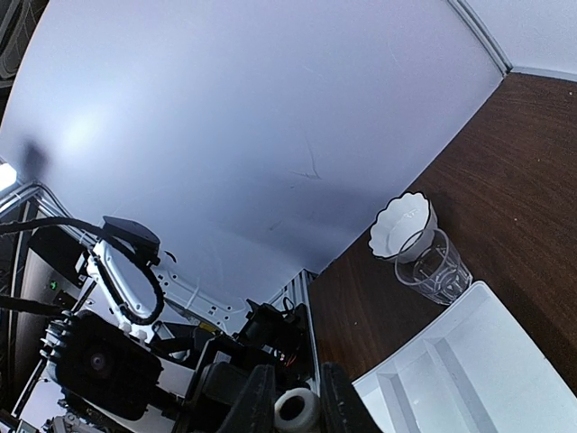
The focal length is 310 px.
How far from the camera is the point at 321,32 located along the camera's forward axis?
537 mm

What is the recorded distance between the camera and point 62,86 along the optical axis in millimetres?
527

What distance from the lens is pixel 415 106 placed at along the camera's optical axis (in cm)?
61.3

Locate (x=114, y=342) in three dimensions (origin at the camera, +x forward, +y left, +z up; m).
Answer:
(0.110, 0.078, -0.056)

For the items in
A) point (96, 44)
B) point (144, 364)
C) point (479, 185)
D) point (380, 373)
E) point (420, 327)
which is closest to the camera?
point (144, 364)

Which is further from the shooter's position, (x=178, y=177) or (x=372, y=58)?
(x=178, y=177)

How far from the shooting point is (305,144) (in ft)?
2.103

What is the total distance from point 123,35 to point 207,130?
28.8 cm

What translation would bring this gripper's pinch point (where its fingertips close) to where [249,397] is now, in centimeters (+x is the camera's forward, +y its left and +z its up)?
(-2.2, 1.3, 0.6)

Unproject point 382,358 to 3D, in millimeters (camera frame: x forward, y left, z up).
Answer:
(415, -135, -218)

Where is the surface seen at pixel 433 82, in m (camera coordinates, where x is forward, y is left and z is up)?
(0.588, -0.311, 0.292)

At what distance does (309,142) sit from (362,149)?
0.119 m

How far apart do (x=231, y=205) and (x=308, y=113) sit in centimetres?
27.0

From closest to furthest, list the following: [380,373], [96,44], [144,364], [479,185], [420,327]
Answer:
[144,364] < [380,373] < [420,327] < [479,185] < [96,44]

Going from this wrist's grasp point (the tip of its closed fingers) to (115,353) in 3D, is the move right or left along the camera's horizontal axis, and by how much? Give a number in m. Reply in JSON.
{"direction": "left", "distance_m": 0.079}

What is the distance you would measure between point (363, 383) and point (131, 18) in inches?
30.88

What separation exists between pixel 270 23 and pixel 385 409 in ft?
2.262

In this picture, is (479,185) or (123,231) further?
(479,185)

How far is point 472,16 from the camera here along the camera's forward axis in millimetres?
499

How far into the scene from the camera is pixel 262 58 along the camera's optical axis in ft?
1.820

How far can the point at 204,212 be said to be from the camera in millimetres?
697

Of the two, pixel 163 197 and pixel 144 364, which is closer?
pixel 144 364

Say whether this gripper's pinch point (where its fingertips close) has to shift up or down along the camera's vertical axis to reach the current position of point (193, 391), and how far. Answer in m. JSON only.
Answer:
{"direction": "down", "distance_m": 0.044}

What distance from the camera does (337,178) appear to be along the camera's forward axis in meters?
0.679

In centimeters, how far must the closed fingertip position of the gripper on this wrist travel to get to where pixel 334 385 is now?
2.1

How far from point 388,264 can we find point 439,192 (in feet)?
0.552

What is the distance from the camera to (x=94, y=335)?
4.04 inches
